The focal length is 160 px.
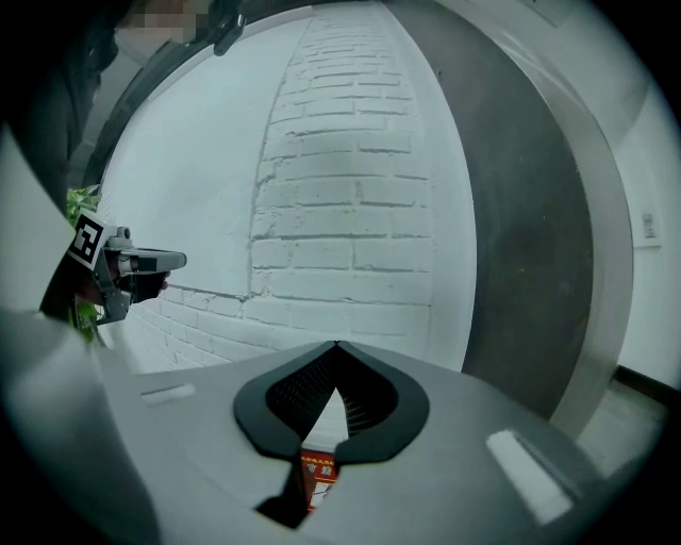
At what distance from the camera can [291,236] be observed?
0.318 m

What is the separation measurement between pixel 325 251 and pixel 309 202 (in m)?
0.111

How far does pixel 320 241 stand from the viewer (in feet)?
1.030

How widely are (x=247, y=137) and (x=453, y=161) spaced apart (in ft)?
1.718

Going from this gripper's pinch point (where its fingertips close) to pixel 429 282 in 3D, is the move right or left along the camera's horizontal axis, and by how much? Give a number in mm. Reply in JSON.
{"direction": "right", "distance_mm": 182}

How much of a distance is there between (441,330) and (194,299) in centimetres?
59.9

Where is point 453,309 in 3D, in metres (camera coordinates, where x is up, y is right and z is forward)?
(-0.083, 0.232, 0.287)

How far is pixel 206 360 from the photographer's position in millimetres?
341

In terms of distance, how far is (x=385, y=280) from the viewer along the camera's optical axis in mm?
300

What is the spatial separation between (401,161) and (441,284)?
0.912 ft

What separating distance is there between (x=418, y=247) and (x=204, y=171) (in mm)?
582

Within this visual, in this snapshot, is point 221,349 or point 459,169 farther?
point 221,349

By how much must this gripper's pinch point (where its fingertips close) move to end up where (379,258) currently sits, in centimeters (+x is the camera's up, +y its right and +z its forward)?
(7.4, 8.1, 19.9)

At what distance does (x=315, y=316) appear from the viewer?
0.307 metres

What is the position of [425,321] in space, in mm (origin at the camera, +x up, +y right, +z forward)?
(-106, 167, 290)

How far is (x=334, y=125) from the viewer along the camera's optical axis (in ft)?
1.024

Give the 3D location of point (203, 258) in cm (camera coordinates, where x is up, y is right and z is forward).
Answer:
(2.7, -34.4, 33.0)

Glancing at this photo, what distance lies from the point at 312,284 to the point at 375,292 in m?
0.123

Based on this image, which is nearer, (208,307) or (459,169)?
(459,169)

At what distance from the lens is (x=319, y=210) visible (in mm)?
318

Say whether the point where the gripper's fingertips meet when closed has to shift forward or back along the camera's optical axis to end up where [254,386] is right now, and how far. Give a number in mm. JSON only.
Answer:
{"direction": "back", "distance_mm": 53}

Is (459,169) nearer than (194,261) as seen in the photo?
Yes

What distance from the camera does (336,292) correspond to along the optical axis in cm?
30.5

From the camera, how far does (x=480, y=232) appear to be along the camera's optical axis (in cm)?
26.3

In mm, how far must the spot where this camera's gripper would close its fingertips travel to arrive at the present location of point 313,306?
208
